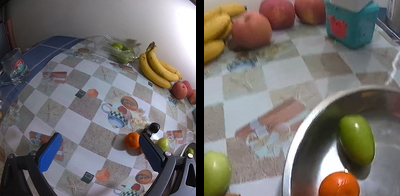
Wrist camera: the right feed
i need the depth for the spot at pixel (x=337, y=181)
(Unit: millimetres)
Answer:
Maybe 150 millimetres.
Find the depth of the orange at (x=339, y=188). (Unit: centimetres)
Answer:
I'd say 14.5 centimetres.
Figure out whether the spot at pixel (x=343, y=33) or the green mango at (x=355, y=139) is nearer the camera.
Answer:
That's the green mango at (x=355, y=139).
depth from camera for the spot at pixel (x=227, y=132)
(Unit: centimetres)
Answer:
21.8 centimetres, roughly.
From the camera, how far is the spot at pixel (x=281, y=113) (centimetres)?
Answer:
Somewhere near 23.5 centimetres.
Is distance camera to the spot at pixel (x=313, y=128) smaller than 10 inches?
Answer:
Yes.
